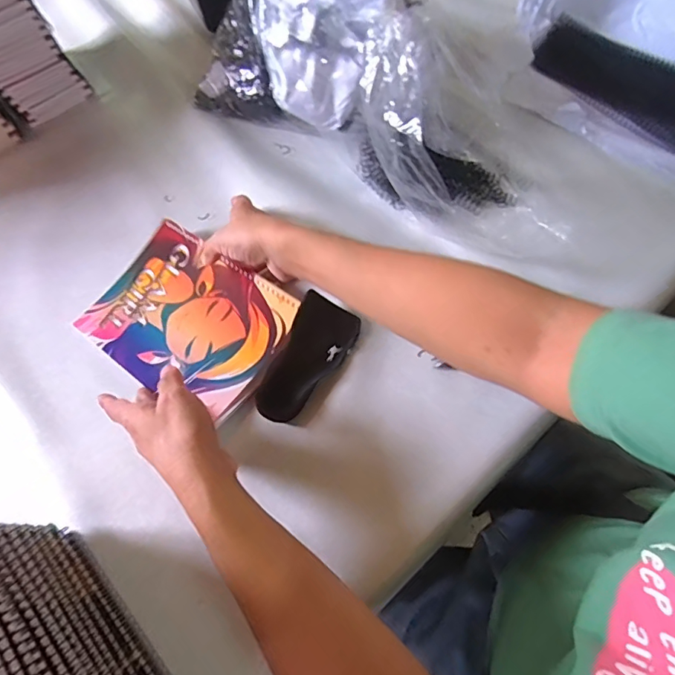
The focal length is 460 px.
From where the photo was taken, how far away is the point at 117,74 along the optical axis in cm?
64.8

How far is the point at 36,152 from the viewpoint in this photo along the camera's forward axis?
61.2 centimetres

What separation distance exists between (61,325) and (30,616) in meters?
0.29

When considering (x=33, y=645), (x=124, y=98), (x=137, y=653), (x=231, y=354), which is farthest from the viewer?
(x=124, y=98)

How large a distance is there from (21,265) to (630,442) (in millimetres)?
595

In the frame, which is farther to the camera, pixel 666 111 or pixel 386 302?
pixel 666 111

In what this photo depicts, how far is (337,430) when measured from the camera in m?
0.40

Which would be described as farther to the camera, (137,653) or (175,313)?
(175,313)

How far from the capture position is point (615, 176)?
46.5cm

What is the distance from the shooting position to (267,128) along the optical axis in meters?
0.56

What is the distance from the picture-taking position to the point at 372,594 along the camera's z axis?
34.9 cm

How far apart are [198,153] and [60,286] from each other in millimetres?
216

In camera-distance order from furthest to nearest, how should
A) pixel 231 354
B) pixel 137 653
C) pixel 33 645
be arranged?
pixel 231 354 > pixel 137 653 > pixel 33 645

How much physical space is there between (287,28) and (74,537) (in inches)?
18.63

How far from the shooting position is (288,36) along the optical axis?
1.326ft

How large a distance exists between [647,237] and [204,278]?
0.44m

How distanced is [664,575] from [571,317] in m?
0.14

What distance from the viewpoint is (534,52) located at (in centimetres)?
52.5

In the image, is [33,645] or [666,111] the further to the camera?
[666,111]

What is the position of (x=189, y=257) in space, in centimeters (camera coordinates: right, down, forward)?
(-15.2, -8.4, 48.3)

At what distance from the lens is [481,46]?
1.698ft

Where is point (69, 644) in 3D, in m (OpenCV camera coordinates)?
(-0.162, 0.186, 0.300)

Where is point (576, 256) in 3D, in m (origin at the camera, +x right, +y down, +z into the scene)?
(0.235, -0.080, 0.433)
